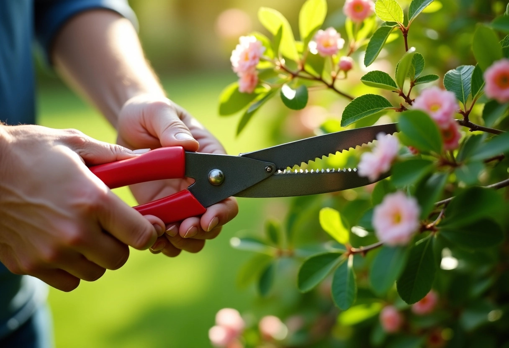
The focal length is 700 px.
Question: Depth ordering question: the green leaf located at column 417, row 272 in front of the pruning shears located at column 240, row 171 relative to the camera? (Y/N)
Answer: Y.

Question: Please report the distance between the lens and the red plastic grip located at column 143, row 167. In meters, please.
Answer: 0.510m.

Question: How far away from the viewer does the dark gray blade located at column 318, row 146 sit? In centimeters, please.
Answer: 50.3cm.

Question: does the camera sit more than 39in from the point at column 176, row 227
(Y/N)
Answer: N.

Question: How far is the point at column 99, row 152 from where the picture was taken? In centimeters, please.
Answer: 50.1cm.

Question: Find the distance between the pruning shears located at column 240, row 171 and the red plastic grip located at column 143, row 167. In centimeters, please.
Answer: 7.1cm.

